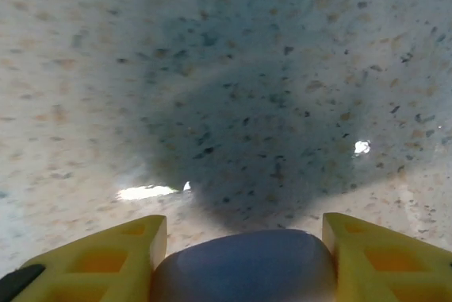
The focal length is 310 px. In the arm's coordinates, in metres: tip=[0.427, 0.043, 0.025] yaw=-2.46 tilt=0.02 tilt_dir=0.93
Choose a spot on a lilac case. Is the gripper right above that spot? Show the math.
Lilac case: pixel (243, 266)
Going straight down, the gripper lands at: (244, 203)
Offset right in the picture ~ 0.000 m
Offset up in the picture ~ 0.010 m, after correcting for the viewing angle (in raw pixels, the point is below the landing spot)
Picture right, in the arm's axes = (cos(yaw), sin(yaw)) = (cos(-2.46), sin(-2.46)) = (-0.777, -0.630)
Picture up, in the arm's axes = (-sin(yaw), cos(yaw)) = (0.630, -0.777)
Move = offset right * picture right + offset up * picture up = 0.000 * (-0.777, -0.630) + 0.010 * (0.630, -0.777) = (0.006, -0.008) m
Target = tip + move = (0.427, 0.043) + (0.006, -0.008) = (0.433, 0.035) m
Length of the move = sqrt(0.006**2 + (-0.008)**2) = 0.010 m
Lined up (within 0.02 m)? 0.010 < 0.02, so yes
